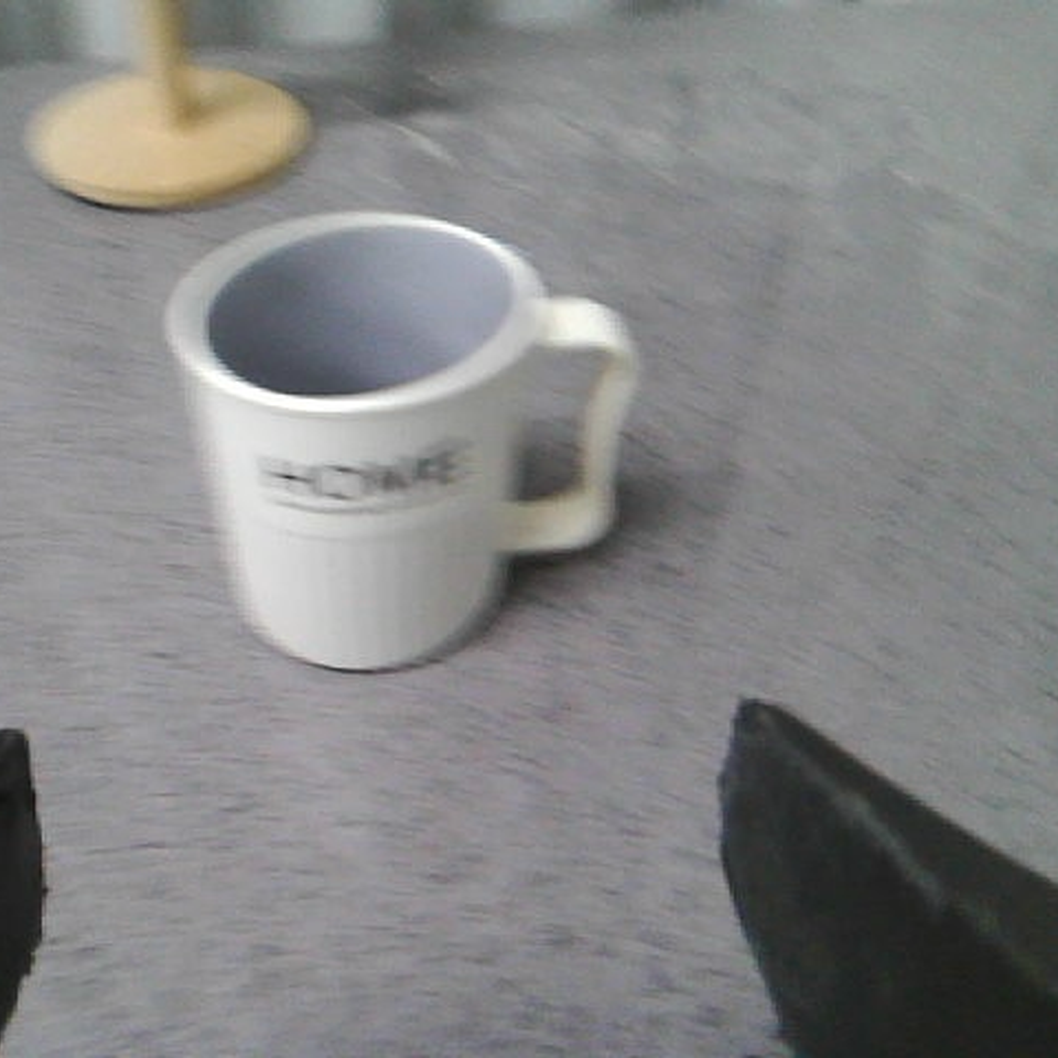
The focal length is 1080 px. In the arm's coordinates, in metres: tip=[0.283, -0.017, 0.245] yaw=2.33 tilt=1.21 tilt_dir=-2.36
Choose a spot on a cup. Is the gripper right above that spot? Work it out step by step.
Cup: pixel (349, 347)
Spot straight below the gripper: below the picture
Offset right in the picture ≈ -0.013 m
Offset up in the picture ≈ 0.189 m
Picture right, in the arm's axes = (cos(yaw), sin(yaw)) = (cos(2.33), sin(2.33)) = (-0.688, 0.725)
Picture up, in the arm's axes = (-sin(yaw), cos(yaw)) = (-0.725, -0.688)
Move = offset right × picture right + offset up × picture up = -0.013 × (-0.688, 0.725) + 0.189 × (-0.725, -0.688) = (-0.128, -0.139) m
Goal = tip + move = (0.283, -0.017) + (-0.128, -0.139) = (0.155, -0.156) m
Length of the move = √((-0.128)² + (-0.139)²) = 0.189 m
Lined up (within 0.02 m)? 0.189 ≥ 0.02, so no
